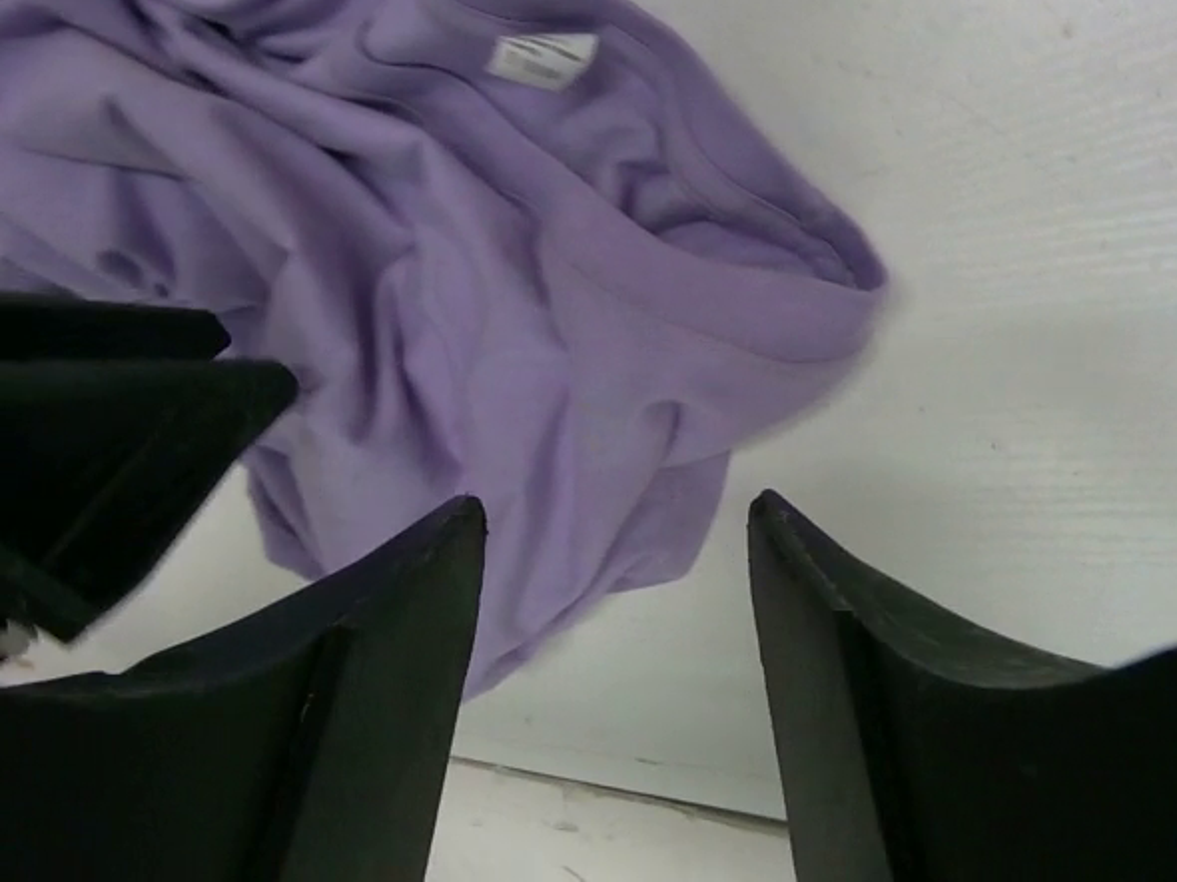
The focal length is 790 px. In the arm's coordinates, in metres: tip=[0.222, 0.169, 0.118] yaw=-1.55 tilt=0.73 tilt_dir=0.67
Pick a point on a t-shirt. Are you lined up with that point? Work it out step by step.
T-shirt: at (453, 188)
Where the gripper would land if lowered vertically: (750, 406)
Error right in the picture ≈ -0.098 m
Error up in the picture ≈ 0.054 m
Picture right, in the arm's axes = (cos(yaw), sin(yaw)) = (cos(-1.55), sin(-1.55)) = (0.021, -1.000)
Picture up, in the arm's axes = (-sin(yaw), cos(yaw)) = (1.000, 0.021)
Move = error right * picture right + error up * picture up = -0.098 * (0.021, -1.000) + 0.054 * (1.000, 0.021) = (0.052, 0.099) m
Target = tip + move = (0.222, 0.169) + (0.052, 0.099) = (0.274, 0.268) m
Distance to move = sqrt(0.052^2 + 0.099^2) = 0.112 m
Lined up (within 0.02 m)? 0.112 >= 0.02, so no
